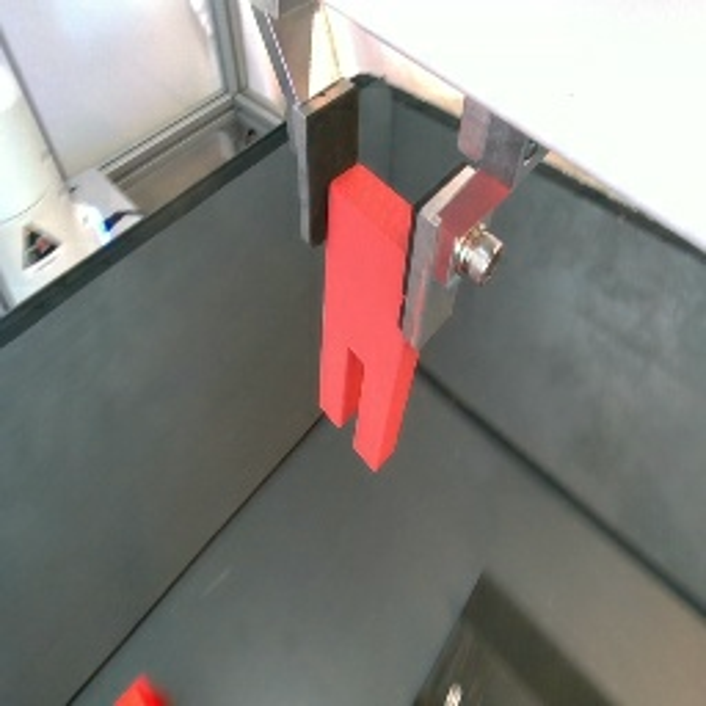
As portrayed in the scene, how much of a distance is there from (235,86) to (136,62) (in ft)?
0.615

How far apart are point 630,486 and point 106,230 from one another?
641 millimetres

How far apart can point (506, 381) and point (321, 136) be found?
14.95 inches

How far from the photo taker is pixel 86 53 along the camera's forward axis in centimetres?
74.1

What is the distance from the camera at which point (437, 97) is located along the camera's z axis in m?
0.592

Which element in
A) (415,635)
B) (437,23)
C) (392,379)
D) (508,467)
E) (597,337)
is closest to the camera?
(437,23)

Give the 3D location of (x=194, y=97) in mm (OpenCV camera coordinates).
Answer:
(-314, -405, 896)

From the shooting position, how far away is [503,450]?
1.524ft

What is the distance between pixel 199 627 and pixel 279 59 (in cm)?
37.8

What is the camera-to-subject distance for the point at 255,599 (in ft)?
1.297

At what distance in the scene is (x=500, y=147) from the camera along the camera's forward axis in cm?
10.2

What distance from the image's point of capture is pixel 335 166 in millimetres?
144

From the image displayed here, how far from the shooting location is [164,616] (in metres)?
0.390

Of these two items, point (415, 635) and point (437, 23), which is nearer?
point (437, 23)

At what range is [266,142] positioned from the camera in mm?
463

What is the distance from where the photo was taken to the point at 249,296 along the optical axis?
0.439 metres

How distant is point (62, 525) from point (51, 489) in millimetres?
24

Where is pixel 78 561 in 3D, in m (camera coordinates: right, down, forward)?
(-0.222, 0.129, 0.357)

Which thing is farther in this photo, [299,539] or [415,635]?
[299,539]

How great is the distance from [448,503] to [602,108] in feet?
1.316

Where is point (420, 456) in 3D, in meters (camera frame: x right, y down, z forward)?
(0.081, 0.081, 0.464)

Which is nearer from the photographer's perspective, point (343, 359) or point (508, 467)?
point (343, 359)

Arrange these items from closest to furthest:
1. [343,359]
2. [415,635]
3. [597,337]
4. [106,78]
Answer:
[343,359] → [415,635] → [597,337] → [106,78]
